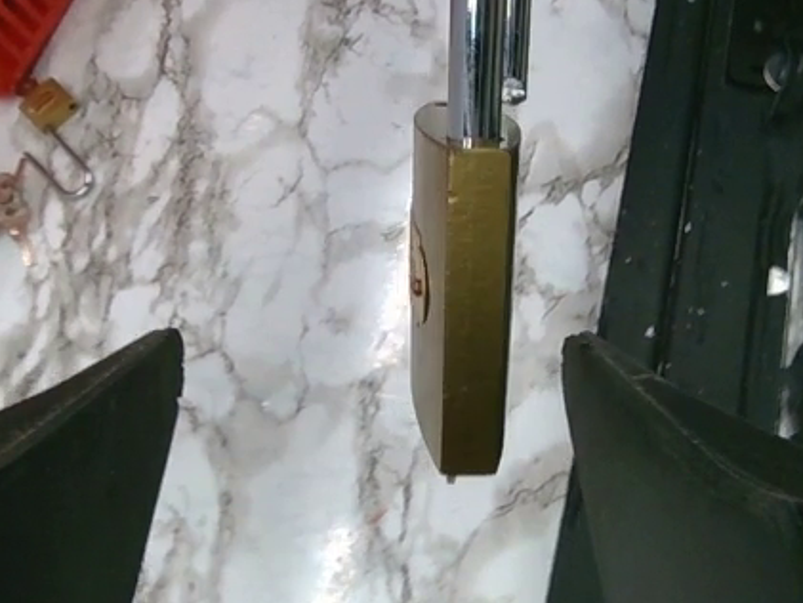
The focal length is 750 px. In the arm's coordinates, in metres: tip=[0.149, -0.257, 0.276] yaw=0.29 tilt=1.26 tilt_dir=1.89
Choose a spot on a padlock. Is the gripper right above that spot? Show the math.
Padlock: at (466, 147)
Spot straight below the gripper: (440, 477)
Offset right in the image ≈ 0.020 m
Offset up in the image ≈ 0.012 m
Image right, in the arm's axes = (cos(yaw), sin(yaw)) = (cos(0.29), sin(0.29)) = (0.958, 0.286)
Image up, in the arm's axes = (-sin(yaw), cos(yaw)) = (-0.286, 0.958)
Move = offset right × image right + offset up × image up = 0.020 × (0.958, 0.286) + 0.012 × (-0.286, 0.958) = (0.016, 0.017) m
Target = tip + move = (0.149, -0.257) + (0.016, 0.017) = (0.165, -0.240) m
Distance to move = √(0.016² + 0.017²) = 0.023 m
Lined up (within 0.02 m)? 0.023 ≥ 0.02, so no
